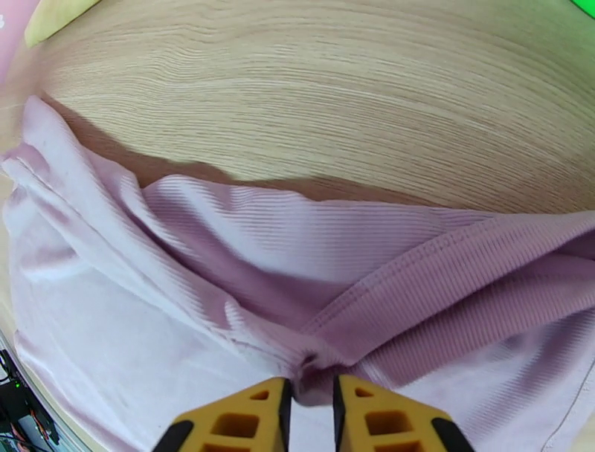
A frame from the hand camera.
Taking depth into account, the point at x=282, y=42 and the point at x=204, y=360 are 16.3 centimeters apart.
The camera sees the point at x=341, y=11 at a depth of 11.7 centimeters.
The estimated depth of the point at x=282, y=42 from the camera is 12.6 centimeters.
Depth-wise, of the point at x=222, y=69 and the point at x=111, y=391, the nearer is the point at x=222, y=69.
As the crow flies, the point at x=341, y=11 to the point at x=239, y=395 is 15.8 centimeters.
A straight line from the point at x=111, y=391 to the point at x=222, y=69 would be 23.5 centimeters long.
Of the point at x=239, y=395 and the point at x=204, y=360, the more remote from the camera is the point at x=204, y=360.
